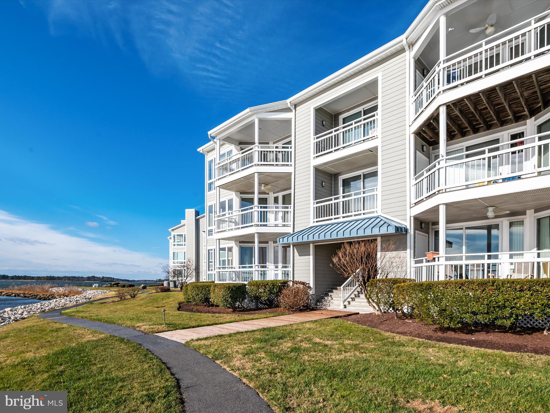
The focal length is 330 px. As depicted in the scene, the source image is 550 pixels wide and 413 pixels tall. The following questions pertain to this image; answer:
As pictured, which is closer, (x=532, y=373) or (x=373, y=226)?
(x=532, y=373)

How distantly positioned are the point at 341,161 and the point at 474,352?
1024cm

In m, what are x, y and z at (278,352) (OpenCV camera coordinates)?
(0.08, 2.95, 6.63)

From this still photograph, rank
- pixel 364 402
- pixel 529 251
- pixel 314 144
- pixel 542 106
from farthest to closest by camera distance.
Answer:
pixel 314 144
pixel 542 106
pixel 529 251
pixel 364 402

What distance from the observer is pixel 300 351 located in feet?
22.1

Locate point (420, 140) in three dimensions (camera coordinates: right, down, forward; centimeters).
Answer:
(591, -268, 1327)

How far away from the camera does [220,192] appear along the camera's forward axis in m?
23.7

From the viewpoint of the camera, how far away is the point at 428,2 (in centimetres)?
1080

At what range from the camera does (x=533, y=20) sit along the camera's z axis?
912 centimetres

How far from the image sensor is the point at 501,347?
665cm

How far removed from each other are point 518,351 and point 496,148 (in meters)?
8.45

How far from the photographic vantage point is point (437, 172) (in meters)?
10.6

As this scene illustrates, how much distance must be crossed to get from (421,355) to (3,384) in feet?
23.8

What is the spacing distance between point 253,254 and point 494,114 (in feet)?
48.6

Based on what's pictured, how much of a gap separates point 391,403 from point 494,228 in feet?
33.9

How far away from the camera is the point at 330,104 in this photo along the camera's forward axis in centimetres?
1630

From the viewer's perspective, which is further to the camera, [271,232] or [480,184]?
[271,232]

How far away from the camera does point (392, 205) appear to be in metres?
13.0

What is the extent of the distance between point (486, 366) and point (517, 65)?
26.7 feet

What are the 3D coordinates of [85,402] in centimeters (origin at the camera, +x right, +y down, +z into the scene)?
(-257, 266, 444)

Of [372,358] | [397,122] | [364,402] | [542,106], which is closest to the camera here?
[364,402]

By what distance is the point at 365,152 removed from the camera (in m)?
14.1
